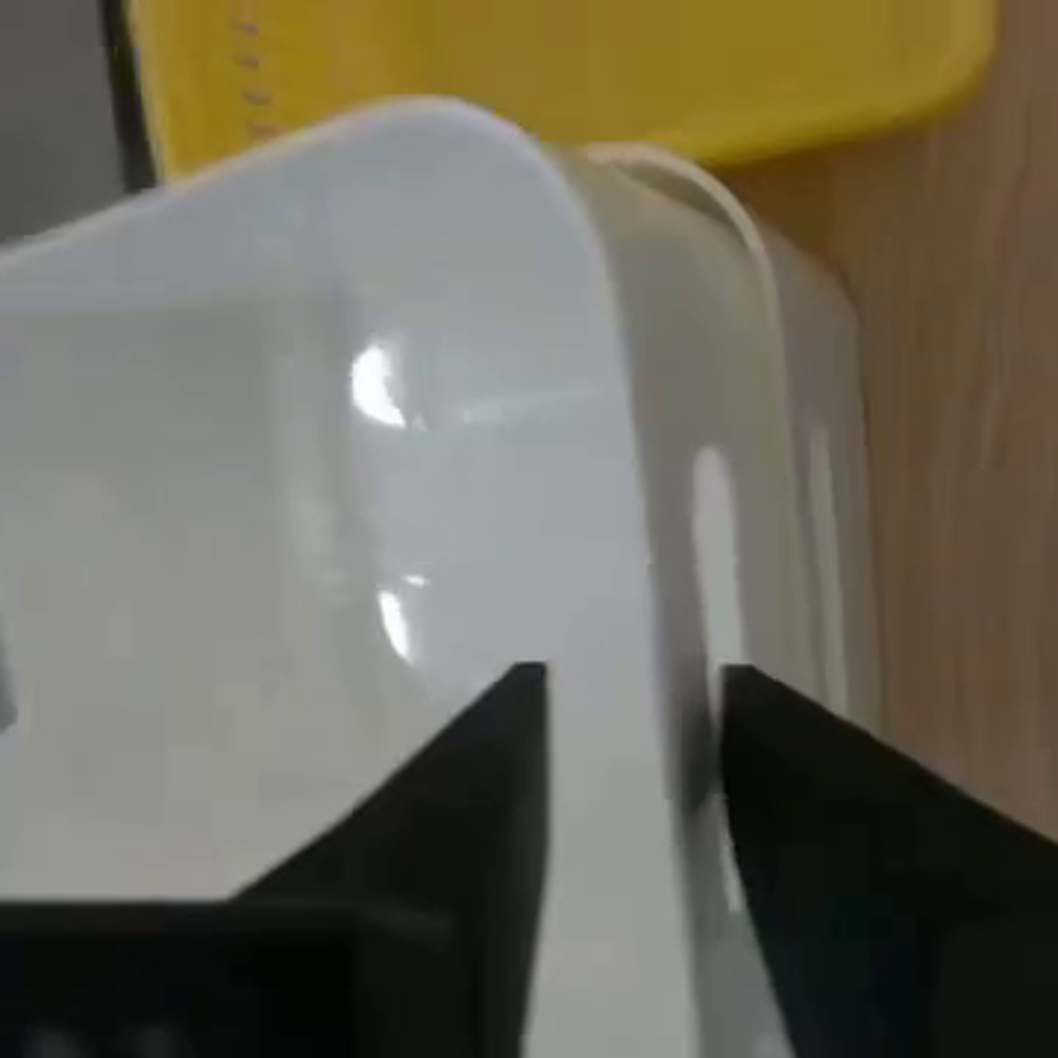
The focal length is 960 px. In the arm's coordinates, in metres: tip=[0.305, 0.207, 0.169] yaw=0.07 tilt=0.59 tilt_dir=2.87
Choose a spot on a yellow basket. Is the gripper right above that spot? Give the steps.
Yellow basket: at (733, 83)
Spot straight below the gripper: (923, 530)
Offset right in the image ~ -0.048 m
Offset up in the image ~ 0.111 m
Image right, in the arm's axes = (cos(yaw), sin(yaw)) = (cos(0.07), sin(0.07)) = (0.998, 0.070)
Image up, in the arm's axes = (-sin(yaw), cos(yaw)) = (-0.070, 0.998)
Move = offset right * image right + offset up * image up = -0.048 * (0.998, 0.070) + 0.111 * (-0.070, 0.998) = (-0.056, 0.107) m
New position = tip + move = (0.305, 0.207) + (-0.056, 0.107) = (0.249, 0.314) m
Length of the move = sqrt((-0.056)**2 + 0.107**2) = 0.121 m
Lined up (within 0.02 m)? 0.121 >= 0.02, so no
